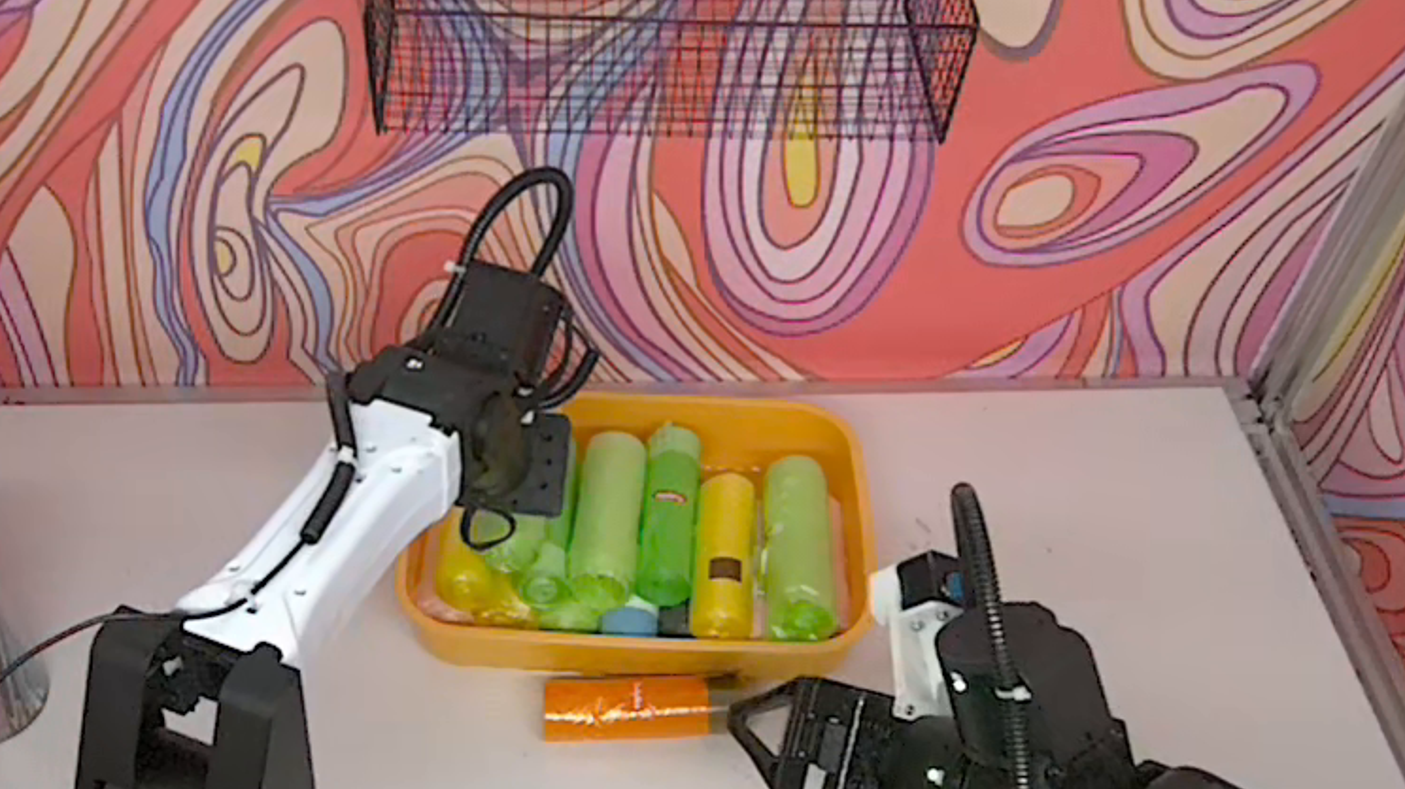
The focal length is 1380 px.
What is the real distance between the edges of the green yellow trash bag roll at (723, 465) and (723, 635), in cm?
14.0
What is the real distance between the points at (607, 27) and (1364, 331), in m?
0.68
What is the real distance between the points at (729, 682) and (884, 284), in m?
0.40
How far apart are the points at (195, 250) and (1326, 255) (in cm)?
95.2
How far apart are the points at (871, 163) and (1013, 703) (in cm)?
61.8
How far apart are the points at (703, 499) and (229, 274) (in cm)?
44.5
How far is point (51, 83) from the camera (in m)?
1.03
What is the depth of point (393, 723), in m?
1.03
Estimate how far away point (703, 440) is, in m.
1.10
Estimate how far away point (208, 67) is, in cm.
102.7
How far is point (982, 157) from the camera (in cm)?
109.5
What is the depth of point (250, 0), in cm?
98.8
